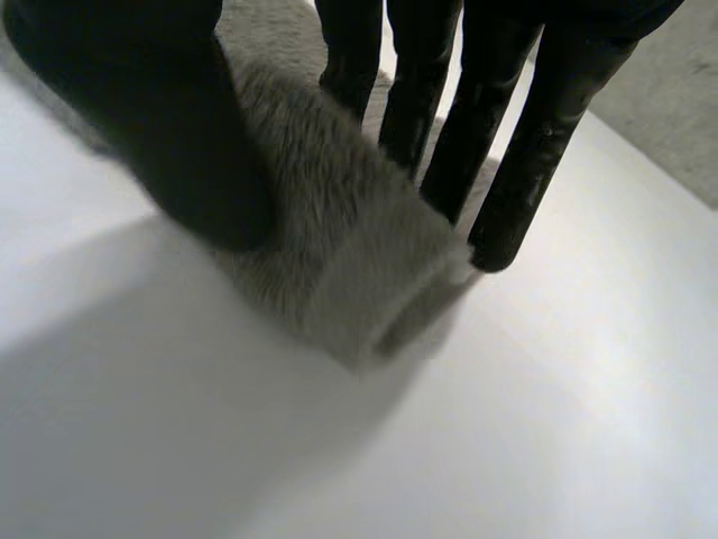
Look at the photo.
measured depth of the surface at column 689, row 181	22.4 inches.
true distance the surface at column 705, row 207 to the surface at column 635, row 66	7.8 inches.
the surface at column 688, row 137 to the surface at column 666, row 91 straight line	2.5 inches.
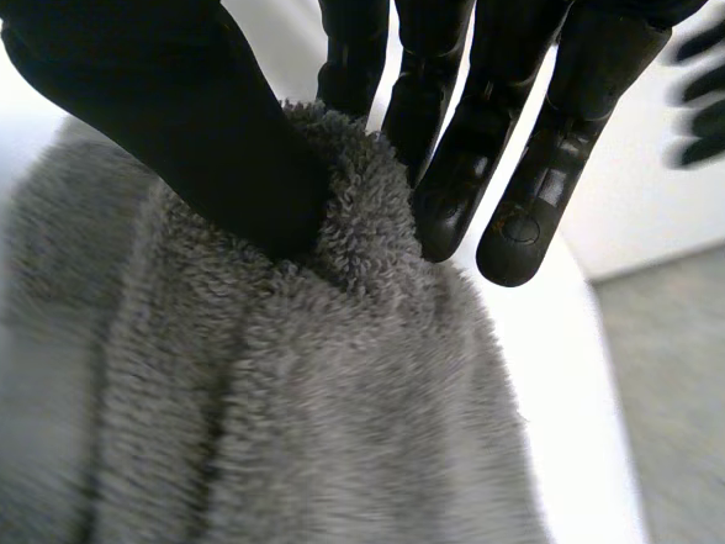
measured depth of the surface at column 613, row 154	26.1 inches.
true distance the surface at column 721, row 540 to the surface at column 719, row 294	13.6 inches.
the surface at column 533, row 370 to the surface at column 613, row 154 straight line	15.0 inches.
